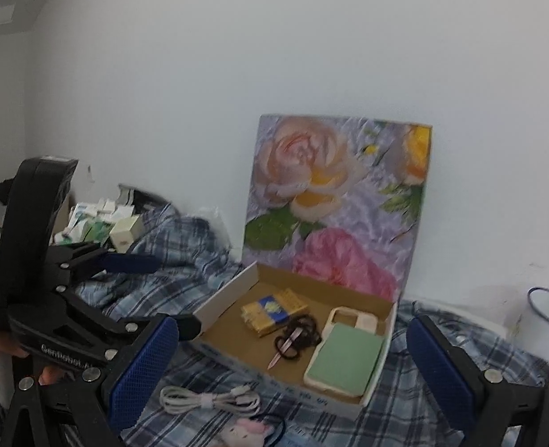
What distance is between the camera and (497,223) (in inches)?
12.87

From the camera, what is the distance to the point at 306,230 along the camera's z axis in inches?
17.30

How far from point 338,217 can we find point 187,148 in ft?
1.291

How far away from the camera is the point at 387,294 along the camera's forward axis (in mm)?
374

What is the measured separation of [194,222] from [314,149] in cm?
28.6

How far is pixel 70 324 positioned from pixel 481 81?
1.714 feet

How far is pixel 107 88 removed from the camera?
2.396 ft

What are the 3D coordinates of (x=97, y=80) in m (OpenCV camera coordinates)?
(-0.665, -0.535, 0.756)

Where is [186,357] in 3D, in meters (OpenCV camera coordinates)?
(-0.119, 0.173, 0.315)

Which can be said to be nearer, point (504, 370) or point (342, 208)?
point (504, 370)

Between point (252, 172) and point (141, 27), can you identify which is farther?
point (141, 27)

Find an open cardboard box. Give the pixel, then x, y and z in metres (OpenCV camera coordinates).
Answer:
[220,305], at (-0.080, 0.118, 0.381)

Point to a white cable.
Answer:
[211,400]

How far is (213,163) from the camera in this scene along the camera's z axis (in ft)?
1.878

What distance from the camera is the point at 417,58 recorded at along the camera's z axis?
1.046ft

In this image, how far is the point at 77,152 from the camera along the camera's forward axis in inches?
37.99

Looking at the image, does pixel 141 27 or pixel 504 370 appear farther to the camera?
pixel 141 27

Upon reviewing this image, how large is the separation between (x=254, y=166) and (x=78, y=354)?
42.5 cm

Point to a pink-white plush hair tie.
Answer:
(249, 426)

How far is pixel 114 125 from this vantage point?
74.8 centimetres
